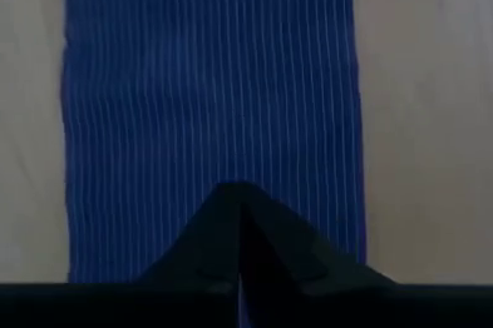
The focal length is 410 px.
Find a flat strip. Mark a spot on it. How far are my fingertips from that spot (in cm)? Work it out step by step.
Where the fingertips would meet: pixel (238, 199), depth ≈ 10.9 cm
Flat strip: pixel (207, 51), depth ≈ 13.9 cm
Forward = object depth - fingertip depth = 13.9 - 10.9 = 3.0 cm
Right of the fingertips ≈ -0.8 cm
Down from the fingertips ≈ -4.5 cm
Total distance = √(forward² + right² + down²) = √(3.0² + (-0.8)² + (-4.5)²) = 5.5 cm
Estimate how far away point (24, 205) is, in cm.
15.2
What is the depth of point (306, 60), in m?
0.132
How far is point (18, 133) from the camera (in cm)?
15.2
